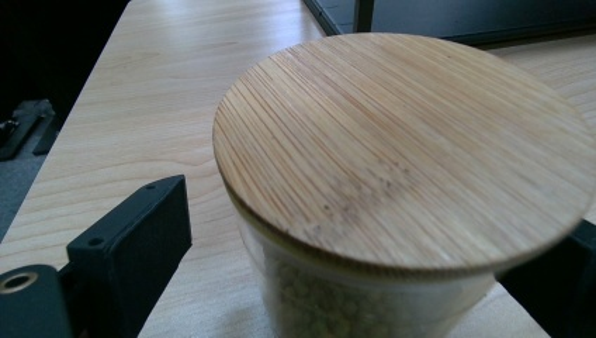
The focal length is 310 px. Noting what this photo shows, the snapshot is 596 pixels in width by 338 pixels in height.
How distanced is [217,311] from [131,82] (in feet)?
0.667

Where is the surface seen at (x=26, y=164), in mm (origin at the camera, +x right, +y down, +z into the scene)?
(-952, -15, 1062)

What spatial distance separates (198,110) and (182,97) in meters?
0.024

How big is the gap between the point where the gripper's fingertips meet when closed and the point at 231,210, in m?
0.060

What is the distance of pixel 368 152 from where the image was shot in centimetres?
5.0

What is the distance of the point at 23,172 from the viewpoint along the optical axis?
103.7 cm

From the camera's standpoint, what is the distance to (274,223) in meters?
0.037

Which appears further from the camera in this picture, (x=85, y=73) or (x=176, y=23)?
(x=85, y=73)

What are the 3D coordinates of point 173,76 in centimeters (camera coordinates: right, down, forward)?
(-9.9, -7.4, 24.5)

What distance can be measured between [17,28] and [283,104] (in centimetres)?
126.6

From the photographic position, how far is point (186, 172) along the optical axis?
17.1cm

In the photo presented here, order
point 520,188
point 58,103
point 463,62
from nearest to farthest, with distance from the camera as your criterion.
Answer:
point 520,188 < point 463,62 < point 58,103

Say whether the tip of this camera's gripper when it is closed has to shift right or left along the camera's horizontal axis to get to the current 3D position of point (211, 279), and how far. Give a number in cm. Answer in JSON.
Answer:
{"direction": "left", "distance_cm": 4.6}

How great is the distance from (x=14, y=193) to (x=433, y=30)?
126.3 centimetres

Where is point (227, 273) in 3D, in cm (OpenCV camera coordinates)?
(-2.9, 4.5, 12.9)

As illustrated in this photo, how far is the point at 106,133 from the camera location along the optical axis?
19.8 cm

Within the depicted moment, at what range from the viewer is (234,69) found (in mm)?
248

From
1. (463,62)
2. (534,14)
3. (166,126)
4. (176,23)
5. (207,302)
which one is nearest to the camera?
(463,62)

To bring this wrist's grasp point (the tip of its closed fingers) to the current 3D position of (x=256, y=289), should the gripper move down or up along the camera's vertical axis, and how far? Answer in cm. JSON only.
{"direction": "down", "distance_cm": 4.3}

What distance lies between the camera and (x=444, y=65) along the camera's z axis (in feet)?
0.222

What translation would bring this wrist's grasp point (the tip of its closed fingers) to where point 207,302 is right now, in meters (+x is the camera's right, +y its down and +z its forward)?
(-0.046, 0.047, 0.008)

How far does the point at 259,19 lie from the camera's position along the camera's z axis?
0.325 meters

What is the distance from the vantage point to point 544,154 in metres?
0.048

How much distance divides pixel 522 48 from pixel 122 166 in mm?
314

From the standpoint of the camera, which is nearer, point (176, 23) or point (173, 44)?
point (173, 44)

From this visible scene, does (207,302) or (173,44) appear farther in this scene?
(173,44)

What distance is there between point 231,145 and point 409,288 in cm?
3.5
